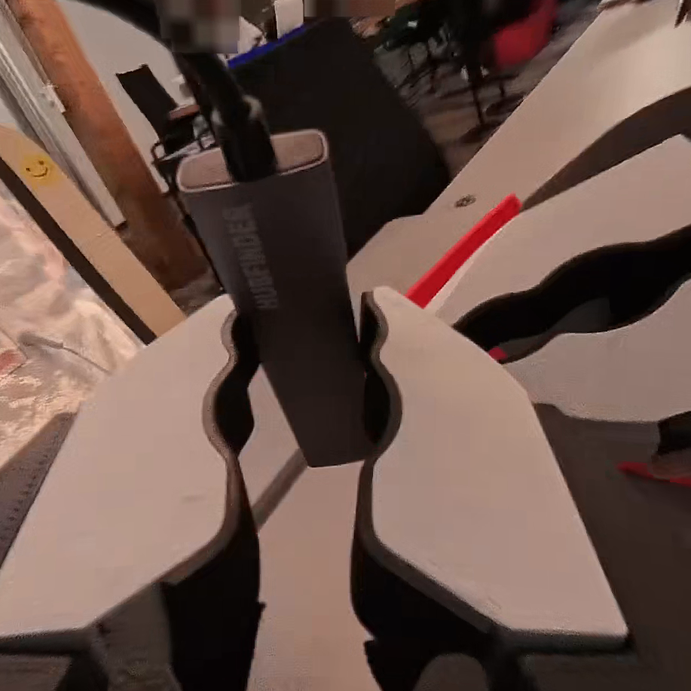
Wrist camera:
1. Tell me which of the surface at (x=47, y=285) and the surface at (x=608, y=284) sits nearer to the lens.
The surface at (x=608, y=284).
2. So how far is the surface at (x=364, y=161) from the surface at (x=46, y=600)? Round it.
~44 inches.
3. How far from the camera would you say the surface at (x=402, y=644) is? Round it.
~3 inches.
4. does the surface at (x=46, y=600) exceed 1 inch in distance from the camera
Yes.
